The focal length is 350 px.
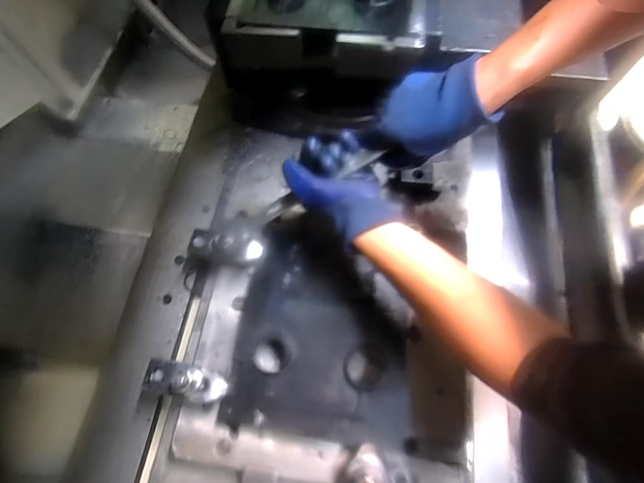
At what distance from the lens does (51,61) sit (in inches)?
43.42

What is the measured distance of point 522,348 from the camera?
0.271 metres

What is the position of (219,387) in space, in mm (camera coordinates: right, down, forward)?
(-121, 171, 408)

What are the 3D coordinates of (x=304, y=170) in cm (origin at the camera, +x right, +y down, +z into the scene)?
(-2.0, -8.4, 40.9)

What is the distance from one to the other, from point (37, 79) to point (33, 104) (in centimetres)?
9.1

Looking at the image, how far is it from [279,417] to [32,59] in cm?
129.1

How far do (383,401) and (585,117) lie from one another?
2.815 ft

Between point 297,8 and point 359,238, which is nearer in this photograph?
point 359,238

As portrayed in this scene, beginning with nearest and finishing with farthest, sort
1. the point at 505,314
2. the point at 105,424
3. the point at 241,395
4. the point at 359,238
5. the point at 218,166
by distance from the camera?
the point at 505,314, the point at 359,238, the point at 241,395, the point at 105,424, the point at 218,166

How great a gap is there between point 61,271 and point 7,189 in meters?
0.327

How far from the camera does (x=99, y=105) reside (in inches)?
48.00

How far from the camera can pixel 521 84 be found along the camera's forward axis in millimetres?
312

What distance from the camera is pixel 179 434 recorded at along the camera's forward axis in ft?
1.380

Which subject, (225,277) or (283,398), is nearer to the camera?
(283,398)

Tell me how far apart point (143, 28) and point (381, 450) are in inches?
63.86

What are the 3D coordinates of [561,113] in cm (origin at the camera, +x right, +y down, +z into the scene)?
(58.4, -31.3, 84.6)

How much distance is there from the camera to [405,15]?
1.407 ft

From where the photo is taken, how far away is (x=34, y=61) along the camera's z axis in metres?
1.054

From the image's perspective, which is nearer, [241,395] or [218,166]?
[241,395]

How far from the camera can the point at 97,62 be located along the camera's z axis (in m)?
1.220

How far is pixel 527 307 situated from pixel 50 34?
148.6 centimetres

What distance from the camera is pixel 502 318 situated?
0.287 metres

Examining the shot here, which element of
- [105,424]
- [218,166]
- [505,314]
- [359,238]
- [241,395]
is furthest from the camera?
[218,166]
